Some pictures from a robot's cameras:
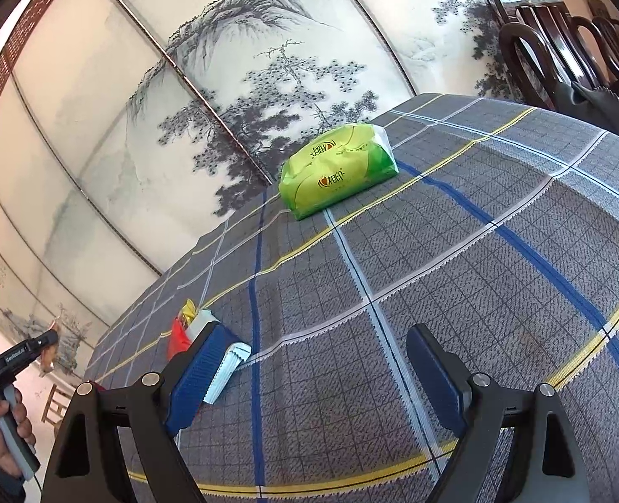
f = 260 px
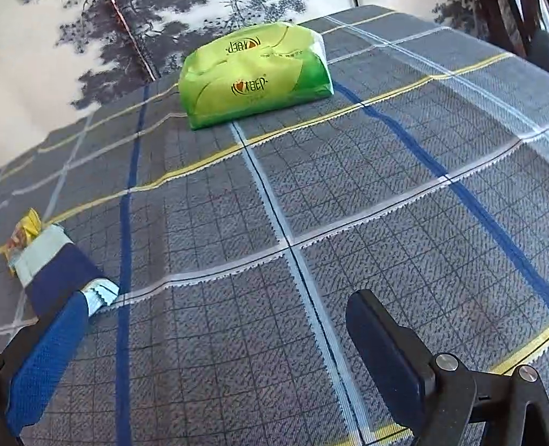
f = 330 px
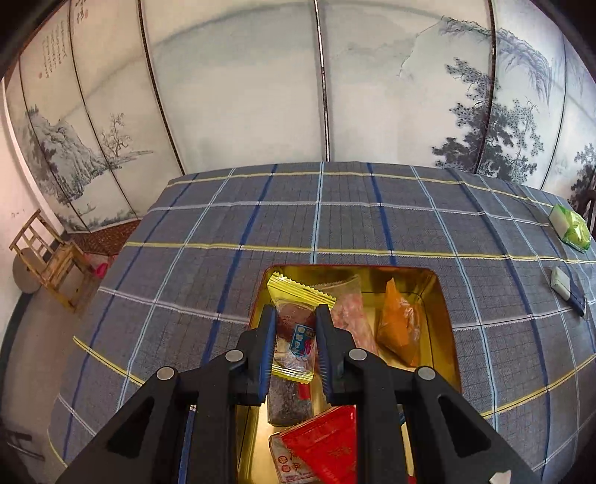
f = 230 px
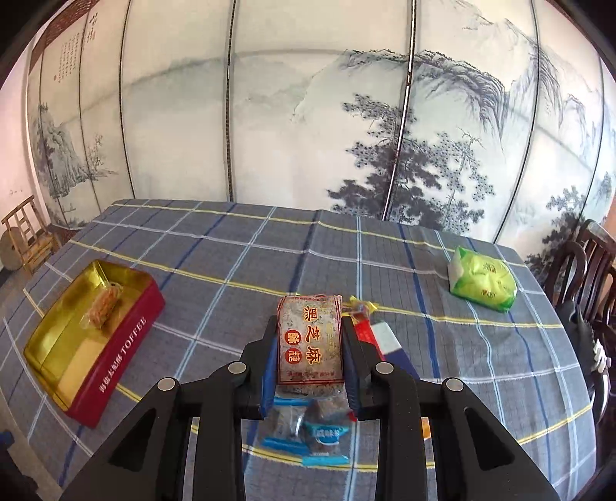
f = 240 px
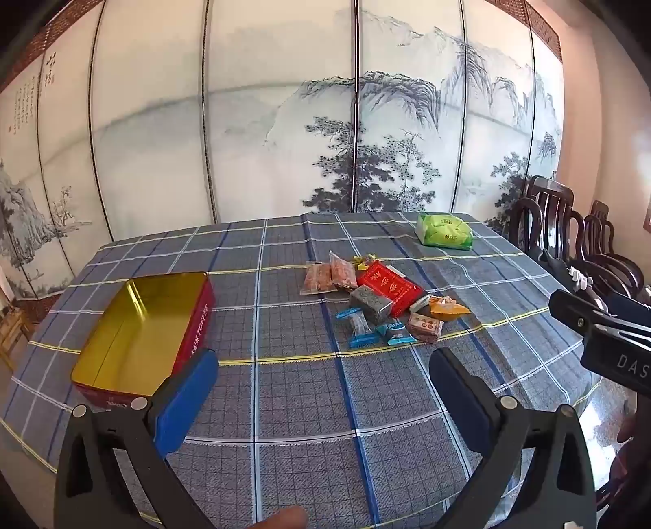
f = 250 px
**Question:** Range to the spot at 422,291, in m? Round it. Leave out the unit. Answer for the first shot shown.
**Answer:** 0.15

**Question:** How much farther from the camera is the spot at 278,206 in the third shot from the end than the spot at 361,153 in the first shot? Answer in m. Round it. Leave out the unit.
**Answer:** 0.13

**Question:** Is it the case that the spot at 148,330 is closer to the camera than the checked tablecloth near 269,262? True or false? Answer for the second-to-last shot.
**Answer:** True

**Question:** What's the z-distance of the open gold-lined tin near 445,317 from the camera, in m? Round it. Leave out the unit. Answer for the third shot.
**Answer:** 0.17

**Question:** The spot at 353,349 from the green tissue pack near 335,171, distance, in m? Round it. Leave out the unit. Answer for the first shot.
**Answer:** 0.19

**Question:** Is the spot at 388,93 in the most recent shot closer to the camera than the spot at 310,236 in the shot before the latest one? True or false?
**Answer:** False

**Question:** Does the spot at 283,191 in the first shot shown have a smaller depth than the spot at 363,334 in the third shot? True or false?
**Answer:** False

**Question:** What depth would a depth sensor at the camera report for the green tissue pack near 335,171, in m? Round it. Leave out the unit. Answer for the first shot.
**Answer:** 0.27

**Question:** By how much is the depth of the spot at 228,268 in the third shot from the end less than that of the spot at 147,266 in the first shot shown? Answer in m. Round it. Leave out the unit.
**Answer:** 0.47

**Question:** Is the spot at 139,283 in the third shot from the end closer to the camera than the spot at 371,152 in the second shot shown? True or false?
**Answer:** False

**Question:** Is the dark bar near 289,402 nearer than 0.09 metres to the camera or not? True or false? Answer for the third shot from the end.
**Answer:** False

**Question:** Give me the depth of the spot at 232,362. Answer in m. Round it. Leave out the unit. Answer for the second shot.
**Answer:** 0.14

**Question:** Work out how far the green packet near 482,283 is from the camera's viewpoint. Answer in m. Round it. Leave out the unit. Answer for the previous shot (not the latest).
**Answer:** 0.33

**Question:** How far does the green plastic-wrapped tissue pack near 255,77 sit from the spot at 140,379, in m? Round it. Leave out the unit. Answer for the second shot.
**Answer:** 0.24

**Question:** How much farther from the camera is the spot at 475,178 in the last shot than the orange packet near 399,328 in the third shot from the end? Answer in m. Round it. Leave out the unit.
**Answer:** 0.75

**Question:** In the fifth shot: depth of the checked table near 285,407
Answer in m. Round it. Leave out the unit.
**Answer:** 0.25

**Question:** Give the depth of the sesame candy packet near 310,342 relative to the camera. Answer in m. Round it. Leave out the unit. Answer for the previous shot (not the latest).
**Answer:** 0.10

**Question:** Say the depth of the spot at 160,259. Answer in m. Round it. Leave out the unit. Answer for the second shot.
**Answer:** 0.20

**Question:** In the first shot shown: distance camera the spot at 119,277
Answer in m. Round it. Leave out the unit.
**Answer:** 0.77

